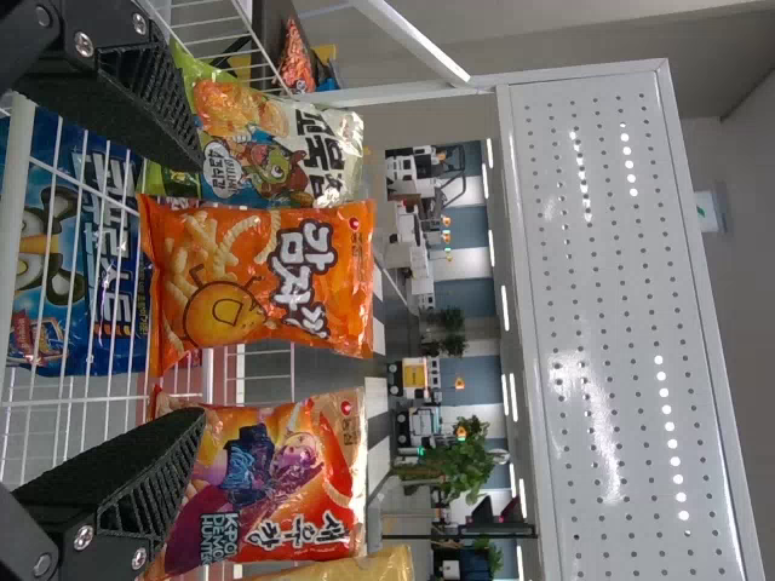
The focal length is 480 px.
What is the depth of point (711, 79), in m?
2.051
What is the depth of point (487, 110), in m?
2.251
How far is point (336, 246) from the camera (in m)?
0.483
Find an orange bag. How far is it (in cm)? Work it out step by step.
Position in the image: (240, 275)
Opposite edges: (151, 285), (371, 285)
Span in the image = 371 - 151 = 220 px
Actual span ≈ 21.2 cm
Depth = focal length * actual span / span in the image = 480 * 21.2 / 220 = 46.3 cm
